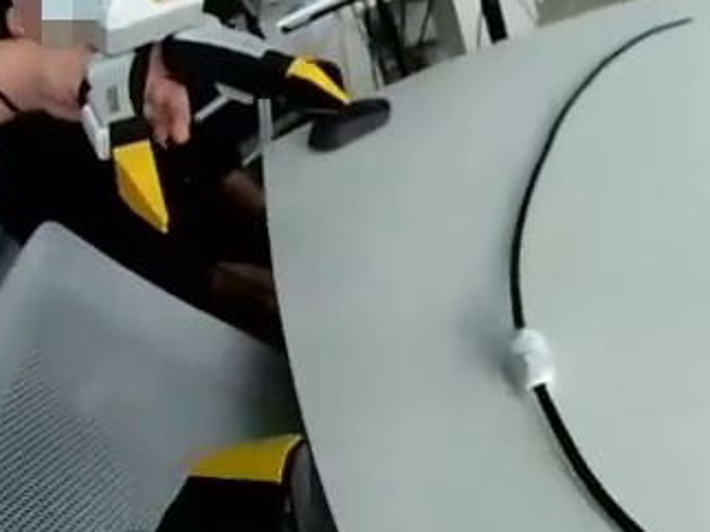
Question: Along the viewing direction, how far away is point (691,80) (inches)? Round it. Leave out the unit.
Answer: 14

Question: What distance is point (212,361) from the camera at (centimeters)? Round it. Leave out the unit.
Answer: 34

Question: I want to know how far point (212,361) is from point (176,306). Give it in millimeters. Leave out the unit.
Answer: 49

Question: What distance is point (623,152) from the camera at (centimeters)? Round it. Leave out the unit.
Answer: 32

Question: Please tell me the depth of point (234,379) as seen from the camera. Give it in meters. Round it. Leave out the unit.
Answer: 0.34

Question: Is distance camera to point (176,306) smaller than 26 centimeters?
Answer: No

